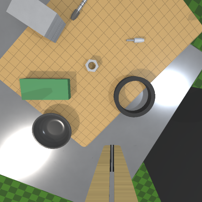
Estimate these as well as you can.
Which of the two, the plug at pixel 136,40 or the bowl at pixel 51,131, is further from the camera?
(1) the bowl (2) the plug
(1)

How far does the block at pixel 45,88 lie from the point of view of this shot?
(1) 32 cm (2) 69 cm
(1)

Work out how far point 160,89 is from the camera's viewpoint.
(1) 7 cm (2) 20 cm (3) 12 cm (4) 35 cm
(4)

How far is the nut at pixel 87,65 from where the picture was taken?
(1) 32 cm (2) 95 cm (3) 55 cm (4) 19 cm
(1)

